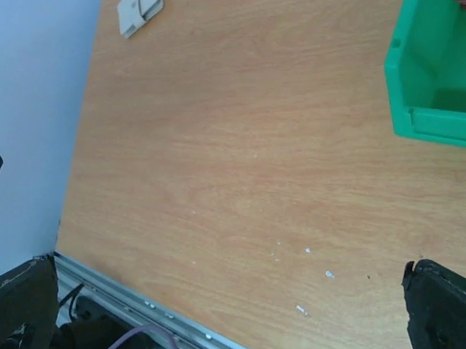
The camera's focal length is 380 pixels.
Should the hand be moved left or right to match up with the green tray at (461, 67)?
right
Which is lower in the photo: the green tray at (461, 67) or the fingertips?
the fingertips
